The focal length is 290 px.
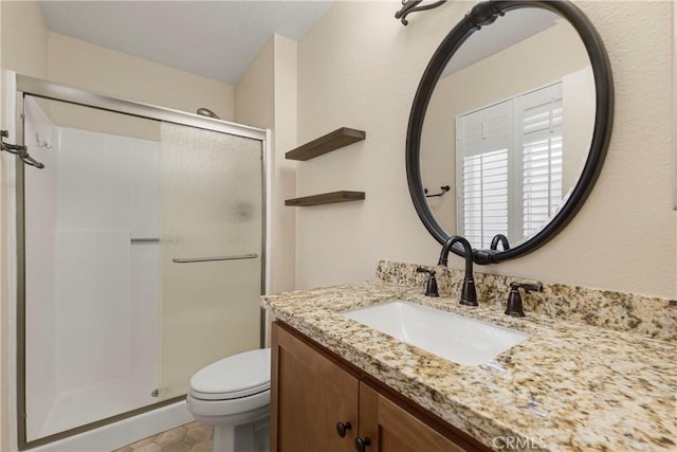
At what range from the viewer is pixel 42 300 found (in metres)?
1.67

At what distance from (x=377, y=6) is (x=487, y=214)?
3.64ft

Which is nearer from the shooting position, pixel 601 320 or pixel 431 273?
pixel 601 320

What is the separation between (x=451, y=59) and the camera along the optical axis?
106 cm

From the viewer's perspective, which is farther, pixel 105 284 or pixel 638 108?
pixel 105 284

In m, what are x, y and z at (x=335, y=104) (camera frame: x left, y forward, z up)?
(0.01, 1.62, 0.67)

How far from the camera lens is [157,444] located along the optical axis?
1.54m

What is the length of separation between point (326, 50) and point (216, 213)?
3.87ft

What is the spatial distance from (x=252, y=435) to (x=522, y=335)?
122 centimetres

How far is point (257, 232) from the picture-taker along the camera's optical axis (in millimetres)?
1948

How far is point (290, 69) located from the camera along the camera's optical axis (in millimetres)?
1979

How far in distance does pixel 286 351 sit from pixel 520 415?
65 cm

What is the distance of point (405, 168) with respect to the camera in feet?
4.00

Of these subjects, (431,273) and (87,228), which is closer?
(431,273)

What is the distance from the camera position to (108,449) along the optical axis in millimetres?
1478

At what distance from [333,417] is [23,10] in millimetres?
2289

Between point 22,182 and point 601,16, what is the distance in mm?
2151

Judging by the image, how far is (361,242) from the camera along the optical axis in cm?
145

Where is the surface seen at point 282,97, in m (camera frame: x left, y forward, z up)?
(0.37, 1.95, 0.85)

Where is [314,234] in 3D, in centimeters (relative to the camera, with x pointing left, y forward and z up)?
(15, 180, -5)

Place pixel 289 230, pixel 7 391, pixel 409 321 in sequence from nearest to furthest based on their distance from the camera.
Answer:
pixel 409 321
pixel 7 391
pixel 289 230

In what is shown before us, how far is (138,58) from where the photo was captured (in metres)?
2.20

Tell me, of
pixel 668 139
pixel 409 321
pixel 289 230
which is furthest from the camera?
pixel 289 230
